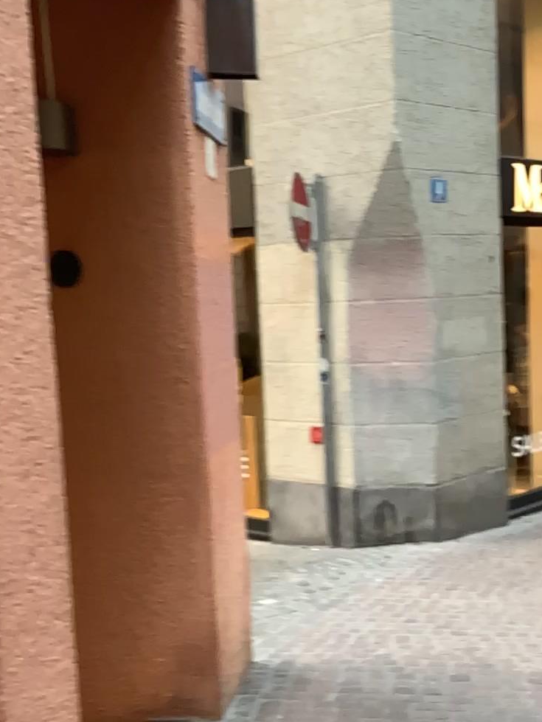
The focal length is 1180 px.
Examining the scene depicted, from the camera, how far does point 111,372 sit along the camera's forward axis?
438 centimetres

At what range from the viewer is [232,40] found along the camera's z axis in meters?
4.86

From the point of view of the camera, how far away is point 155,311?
450 cm

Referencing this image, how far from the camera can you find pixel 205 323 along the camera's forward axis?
464cm

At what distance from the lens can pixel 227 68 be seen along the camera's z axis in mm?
4855

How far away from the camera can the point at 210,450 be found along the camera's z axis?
4.73 m

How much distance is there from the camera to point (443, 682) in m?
4.77

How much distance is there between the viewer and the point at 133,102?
436cm

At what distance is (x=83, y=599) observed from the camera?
4.40m
